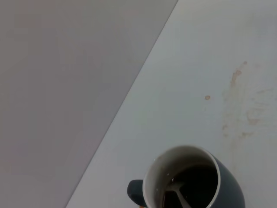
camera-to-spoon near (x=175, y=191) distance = 0.304m
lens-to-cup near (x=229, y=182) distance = 0.248m
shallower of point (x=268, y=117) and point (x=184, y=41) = Point (x=268, y=117)
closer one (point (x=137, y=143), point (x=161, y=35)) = Point (x=137, y=143)
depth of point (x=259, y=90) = 0.374m
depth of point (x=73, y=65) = 0.409m
